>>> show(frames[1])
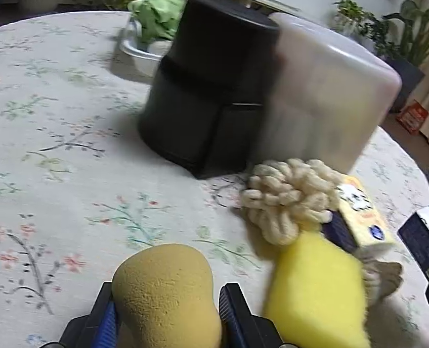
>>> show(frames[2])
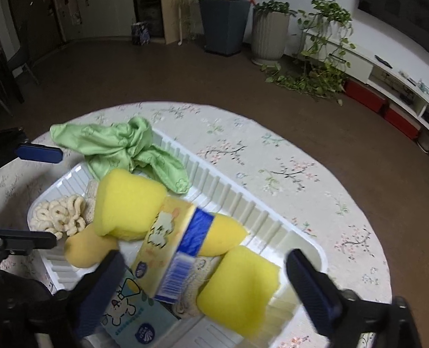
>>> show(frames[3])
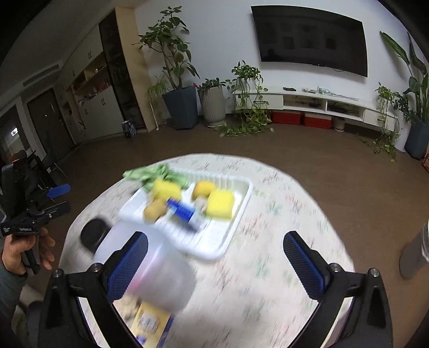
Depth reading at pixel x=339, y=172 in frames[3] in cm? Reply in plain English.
The camera sees pixel x=339, y=172 in frames[3] at a depth of 99.3 centimetres.

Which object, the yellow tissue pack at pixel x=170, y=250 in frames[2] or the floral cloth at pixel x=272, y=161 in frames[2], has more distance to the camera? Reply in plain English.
Between the floral cloth at pixel x=272, y=161 in frames[2] and the yellow tissue pack at pixel x=170, y=250 in frames[2], the one that lies farther from the camera is the floral cloth.

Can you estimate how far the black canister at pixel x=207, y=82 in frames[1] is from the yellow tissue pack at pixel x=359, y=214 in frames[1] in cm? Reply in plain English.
The actual distance between the yellow tissue pack at pixel x=359, y=214 in frames[1] and the black canister at pixel x=207, y=82 in frames[1] is close to 14.8 centimetres.

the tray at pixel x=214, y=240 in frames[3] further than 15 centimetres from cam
yes

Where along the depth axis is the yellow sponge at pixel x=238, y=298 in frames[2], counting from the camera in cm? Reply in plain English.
The depth of the yellow sponge at pixel x=238, y=298 in frames[2] is 13.7 centimetres.

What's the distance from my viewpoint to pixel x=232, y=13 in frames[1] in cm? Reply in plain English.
The range from the camera to pixel x=232, y=13 in frames[1] is 17.6 centimetres.

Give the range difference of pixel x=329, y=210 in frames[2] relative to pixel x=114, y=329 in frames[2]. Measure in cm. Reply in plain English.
Behind pixel x=114, y=329 in frames[2], at a greater camera distance, sits pixel x=329, y=210 in frames[2], by 10.1 centimetres.

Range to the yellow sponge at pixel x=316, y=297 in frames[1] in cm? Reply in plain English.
In camera coordinates, the yellow sponge at pixel x=316, y=297 in frames[1] has a depth of 15.1 centimetres.

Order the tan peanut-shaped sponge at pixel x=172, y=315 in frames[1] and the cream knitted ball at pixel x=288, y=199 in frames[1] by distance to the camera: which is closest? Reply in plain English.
Measured from the camera, the closer of the tan peanut-shaped sponge at pixel x=172, y=315 in frames[1] and the cream knitted ball at pixel x=288, y=199 in frames[1] is the tan peanut-shaped sponge.

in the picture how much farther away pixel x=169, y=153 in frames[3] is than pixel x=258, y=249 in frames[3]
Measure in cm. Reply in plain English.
Seen from the camera, pixel x=169, y=153 in frames[3] lies further off than pixel x=258, y=249 in frames[3] by about 136.1 centimetres.

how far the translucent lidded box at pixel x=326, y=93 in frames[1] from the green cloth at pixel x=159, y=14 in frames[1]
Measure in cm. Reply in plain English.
The distance separating the translucent lidded box at pixel x=326, y=93 in frames[1] and the green cloth at pixel x=159, y=14 in frames[1] is roughly 20.8 centimetres.

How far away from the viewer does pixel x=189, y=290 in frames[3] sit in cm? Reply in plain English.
The distance from the camera to pixel x=189, y=290 in frames[3] is 21.1 centimetres.

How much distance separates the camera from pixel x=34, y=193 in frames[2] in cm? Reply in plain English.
The z-distance from the camera to pixel x=34, y=193 in frames[2] is 21.8 centimetres.

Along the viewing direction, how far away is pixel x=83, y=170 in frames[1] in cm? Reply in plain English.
Pixel x=83, y=170 in frames[1] is at a depth of 19.1 centimetres.

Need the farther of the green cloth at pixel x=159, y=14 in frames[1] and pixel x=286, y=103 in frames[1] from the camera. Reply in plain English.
Measured from the camera, the farther of the green cloth at pixel x=159, y=14 in frames[1] and pixel x=286, y=103 in frames[1] is the green cloth at pixel x=159, y=14 in frames[1].

